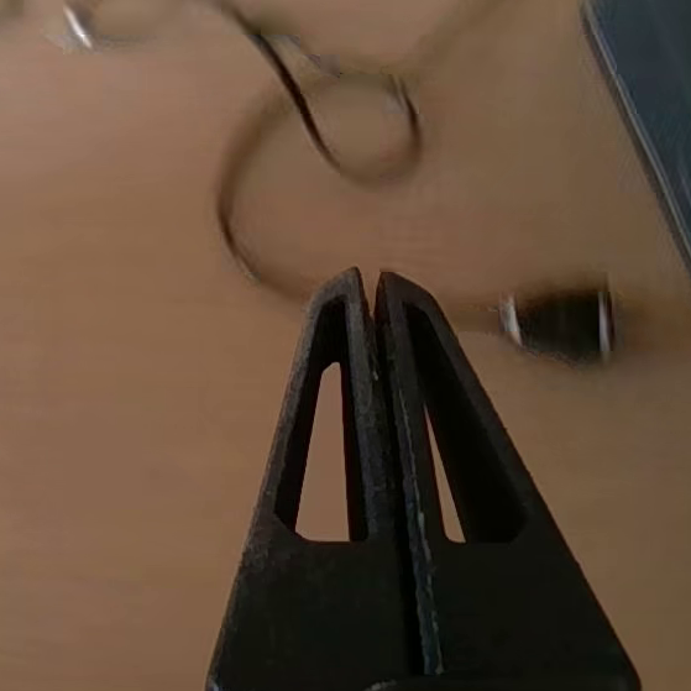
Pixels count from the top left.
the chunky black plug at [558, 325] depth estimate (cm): 30.7
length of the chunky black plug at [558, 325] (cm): 4.1
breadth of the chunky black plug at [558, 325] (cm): 2.9
